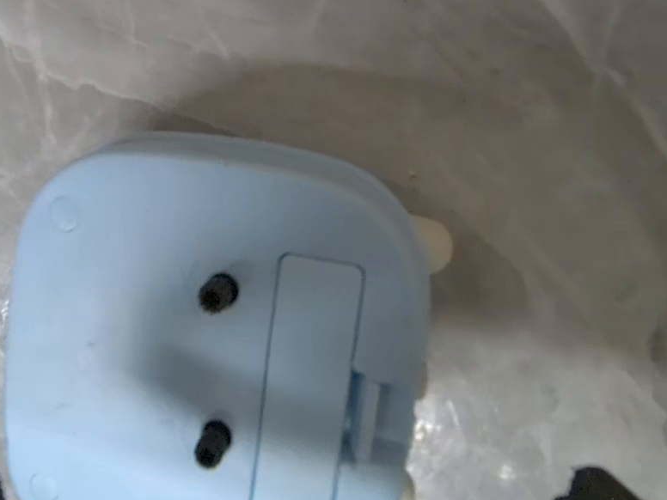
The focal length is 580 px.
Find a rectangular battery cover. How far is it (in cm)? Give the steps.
Pixel: (321, 287)
Edge pixels: (263, 399), (346, 410)
Size in the image = √((346 - 263)² + (410 - 399)²) = 84 px
True size ≈ 1.7 cm
Depth = focal length × true size / size in the image = 580 × 1.7 / 84 = 11.7 cm
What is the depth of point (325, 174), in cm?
11.7
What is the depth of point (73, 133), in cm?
16.1
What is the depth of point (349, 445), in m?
0.117
